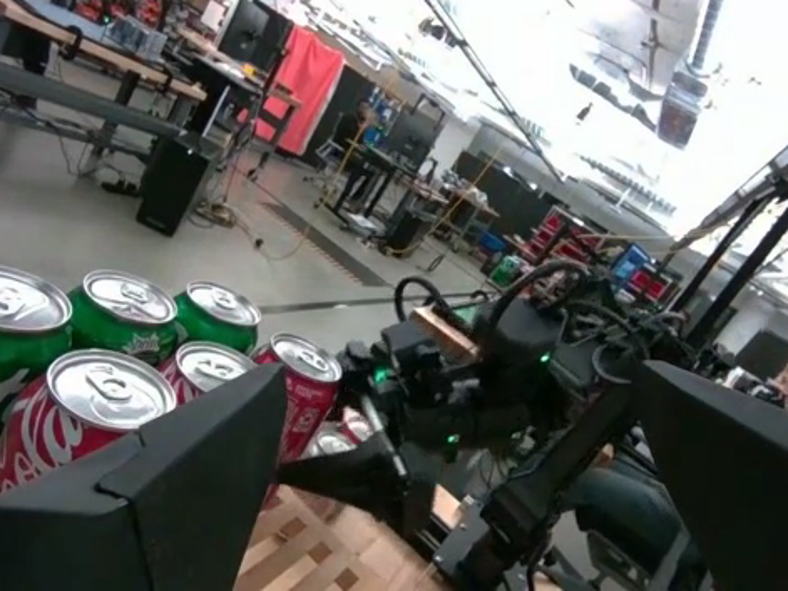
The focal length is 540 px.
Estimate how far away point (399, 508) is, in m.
0.36
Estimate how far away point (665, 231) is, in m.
4.79
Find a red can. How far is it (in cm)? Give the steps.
Pixel: (315, 370)
Edges: (290, 334), (314, 432)
Apparent size = √((314 - 290)² + (432 - 334)²) = 101 px
Physical size ≈ 7.0 cm
Distance from the camera = focal length × physical size / apparent size = 540 × 7.0 / 101 = 37.4 cm
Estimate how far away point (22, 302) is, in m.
0.25
